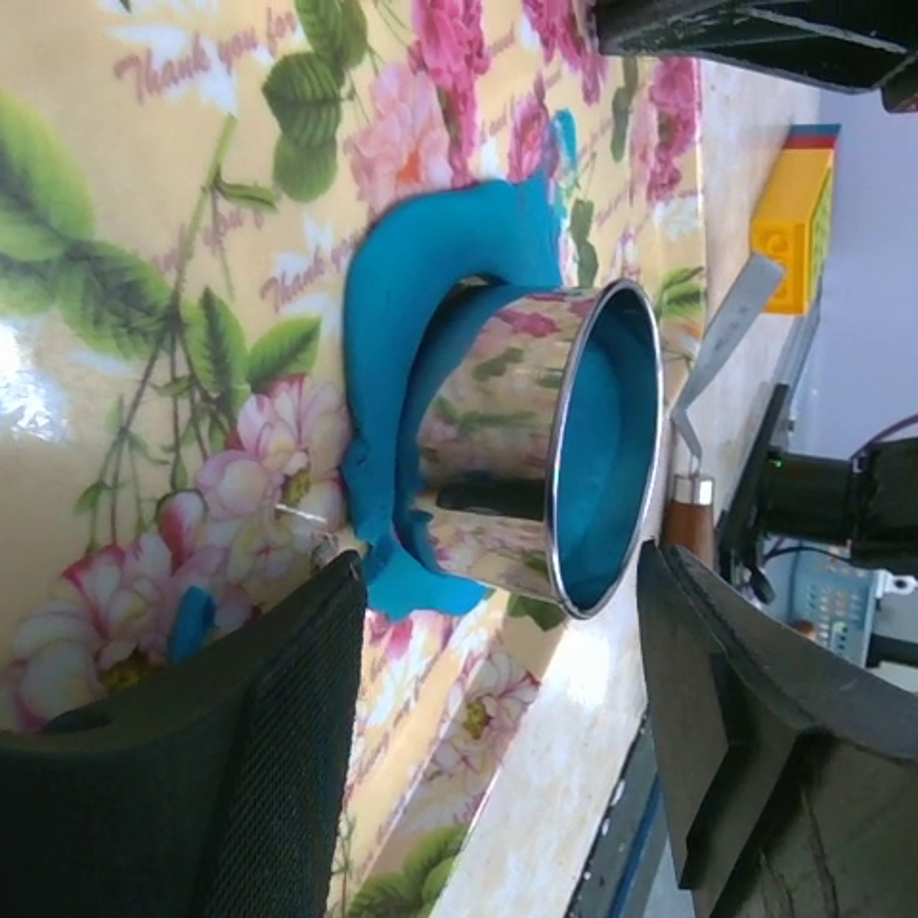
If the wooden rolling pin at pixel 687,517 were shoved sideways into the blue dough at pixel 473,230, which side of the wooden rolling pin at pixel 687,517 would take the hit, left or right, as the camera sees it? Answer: left
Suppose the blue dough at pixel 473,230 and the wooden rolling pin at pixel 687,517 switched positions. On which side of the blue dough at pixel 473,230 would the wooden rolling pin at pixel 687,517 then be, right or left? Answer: left
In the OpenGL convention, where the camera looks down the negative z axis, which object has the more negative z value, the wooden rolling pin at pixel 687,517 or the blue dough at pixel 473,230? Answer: the wooden rolling pin
